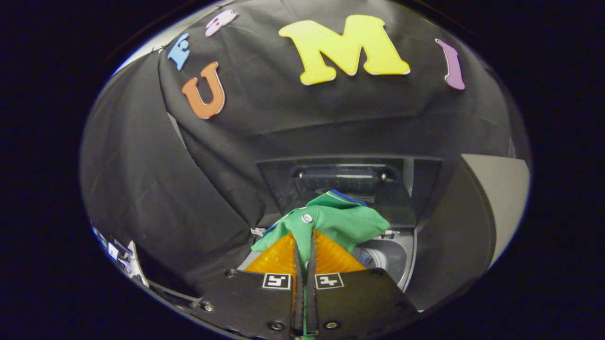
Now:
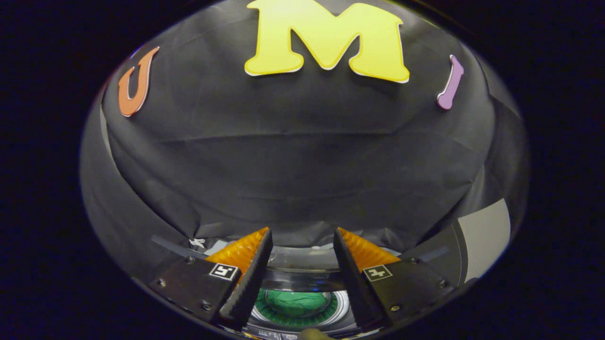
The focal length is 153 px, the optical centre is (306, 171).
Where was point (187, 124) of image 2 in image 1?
[264, 120]
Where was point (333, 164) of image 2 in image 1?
[374, 141]
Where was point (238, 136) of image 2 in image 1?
[305, 126]
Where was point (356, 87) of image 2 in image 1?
[375, 83]
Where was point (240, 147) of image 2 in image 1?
[307, 133]
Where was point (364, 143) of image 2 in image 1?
[393, 123]
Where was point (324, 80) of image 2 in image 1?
[352, 82]
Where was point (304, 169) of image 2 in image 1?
[354, 146]
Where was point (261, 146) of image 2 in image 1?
[321, 131]
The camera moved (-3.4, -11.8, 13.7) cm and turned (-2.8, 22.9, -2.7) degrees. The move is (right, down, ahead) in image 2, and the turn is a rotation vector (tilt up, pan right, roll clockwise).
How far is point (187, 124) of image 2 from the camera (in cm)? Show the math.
Same point in image 1: (264, 120)
Lens distortion: too large to triangulate
Depth by eye ≈ 28.4 cm
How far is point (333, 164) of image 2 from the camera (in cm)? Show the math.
Same point in image 1: (374, 141)
Lens distortion: too large to triangulate
Depth by eye ≈ 40.2 cm
